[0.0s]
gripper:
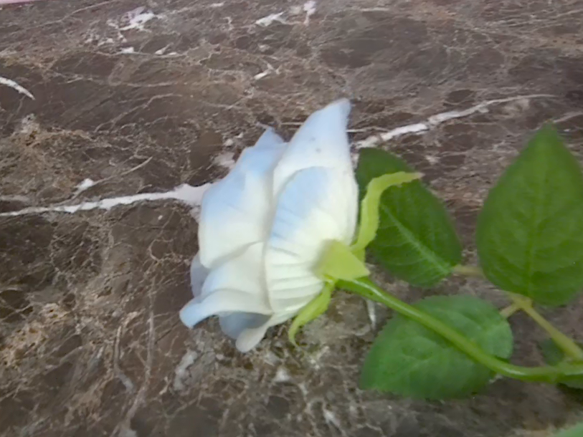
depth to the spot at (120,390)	17.4 centimetres
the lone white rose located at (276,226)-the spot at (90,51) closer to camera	the lone white rose located at (276,226)
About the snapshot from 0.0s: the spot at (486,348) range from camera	17.7 centimetres
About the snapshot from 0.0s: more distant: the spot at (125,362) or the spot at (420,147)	the spot at (420,147)
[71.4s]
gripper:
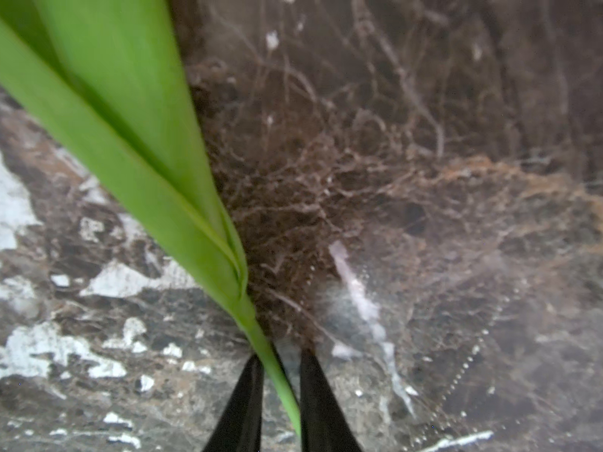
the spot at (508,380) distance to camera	9.6 centimetres
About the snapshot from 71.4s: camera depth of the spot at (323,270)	7.3 centimetres
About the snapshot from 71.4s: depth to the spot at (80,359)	8.5 centimetres
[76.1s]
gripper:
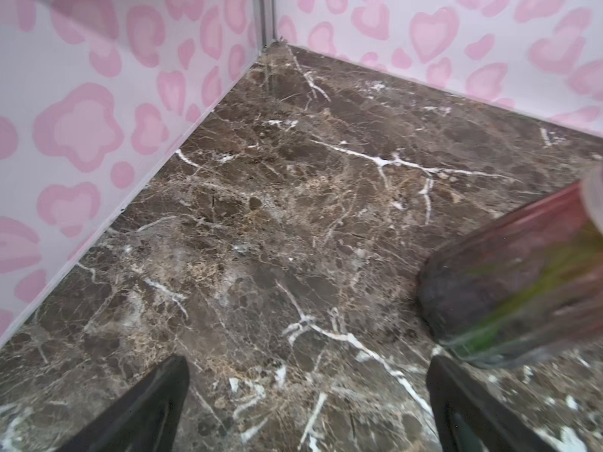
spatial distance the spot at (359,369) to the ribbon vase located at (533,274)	14.9 centimetres
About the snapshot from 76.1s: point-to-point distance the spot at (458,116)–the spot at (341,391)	40.7 centimetres
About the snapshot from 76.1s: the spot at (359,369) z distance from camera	22.4 centimetres
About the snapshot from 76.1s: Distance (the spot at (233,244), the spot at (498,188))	34.3 centimetres
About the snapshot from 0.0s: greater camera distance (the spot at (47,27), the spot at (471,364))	the spot at (47,27)
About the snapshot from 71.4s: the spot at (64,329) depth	7.9 centimetres
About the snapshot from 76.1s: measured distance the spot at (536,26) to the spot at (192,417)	59.5 centimetres
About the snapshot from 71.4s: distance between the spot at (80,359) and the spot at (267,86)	10.7 centimetres
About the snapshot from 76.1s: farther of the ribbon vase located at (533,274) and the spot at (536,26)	the spot at (536,26)
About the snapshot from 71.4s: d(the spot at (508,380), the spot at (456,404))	2.0 centimetres
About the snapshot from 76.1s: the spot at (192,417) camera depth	20.4 centimetres
